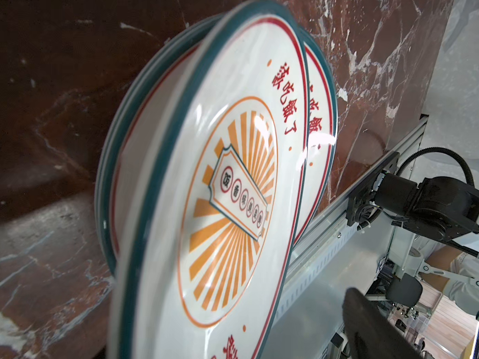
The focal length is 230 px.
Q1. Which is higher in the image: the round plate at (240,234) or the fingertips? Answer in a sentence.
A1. The round plate at (240,234) is higher in the image.

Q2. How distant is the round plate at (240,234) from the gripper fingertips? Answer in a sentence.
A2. Right now, the round plate at (240,234) is 2 inches from the gripper tips.

